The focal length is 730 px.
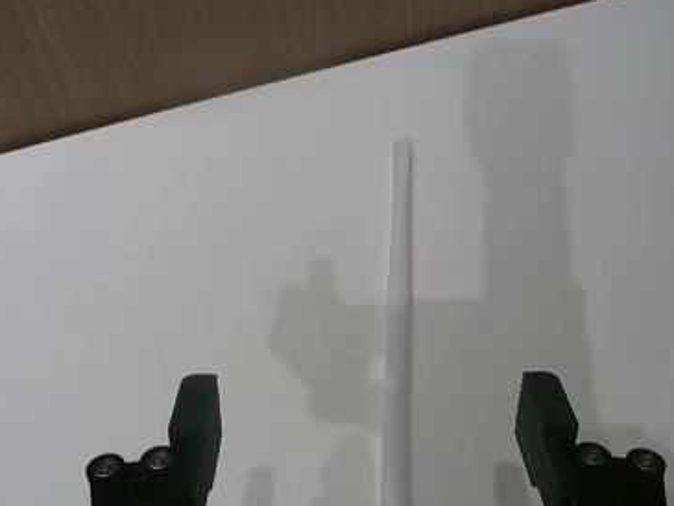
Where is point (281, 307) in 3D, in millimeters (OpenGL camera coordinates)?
(-22, -21, -287)

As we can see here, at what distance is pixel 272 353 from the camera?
27.4 cm

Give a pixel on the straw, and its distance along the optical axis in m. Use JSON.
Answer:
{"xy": [396, 338], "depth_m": 0.274}

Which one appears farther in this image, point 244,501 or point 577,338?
point 577,338

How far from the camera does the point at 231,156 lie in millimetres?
342

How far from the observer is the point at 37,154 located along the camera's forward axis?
34.7 cm

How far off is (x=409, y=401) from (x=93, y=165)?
0.188 metres

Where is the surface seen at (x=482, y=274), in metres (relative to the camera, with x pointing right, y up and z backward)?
(0.059, -0.008, -0.292)

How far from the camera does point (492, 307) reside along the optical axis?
0.922ft

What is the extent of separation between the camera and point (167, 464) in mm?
157

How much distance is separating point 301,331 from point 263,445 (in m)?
0.048

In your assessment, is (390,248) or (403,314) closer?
(403,314)

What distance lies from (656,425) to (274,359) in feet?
0.447

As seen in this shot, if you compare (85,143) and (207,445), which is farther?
(85,143)

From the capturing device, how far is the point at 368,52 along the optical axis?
391mm

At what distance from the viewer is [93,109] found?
13.96 inches

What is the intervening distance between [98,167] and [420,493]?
0.688ft

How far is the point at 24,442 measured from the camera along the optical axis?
10.09 inches
